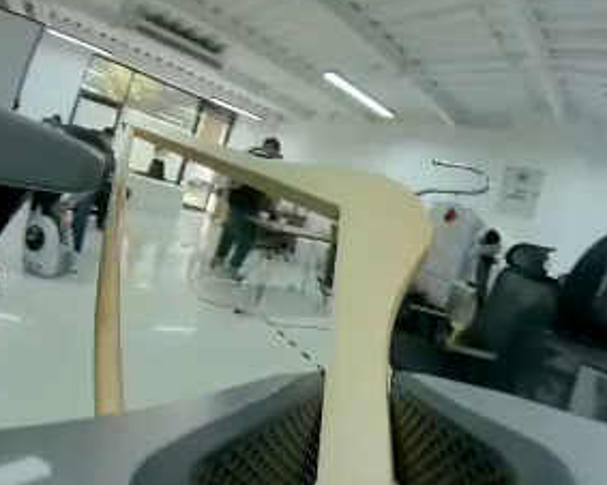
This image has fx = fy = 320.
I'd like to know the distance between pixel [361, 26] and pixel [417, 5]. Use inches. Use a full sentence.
A straight line from pixel [361, 26] to pixel [417, 5] would be 24.3 inches long.
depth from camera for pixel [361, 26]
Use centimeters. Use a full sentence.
The camera is separated from pixel [361, 26] by 252.2 centimeters.
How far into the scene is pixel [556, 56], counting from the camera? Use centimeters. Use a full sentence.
The distance from the camera to pixel [556, 56] is 183.5 centimeters.
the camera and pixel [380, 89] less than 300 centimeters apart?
no
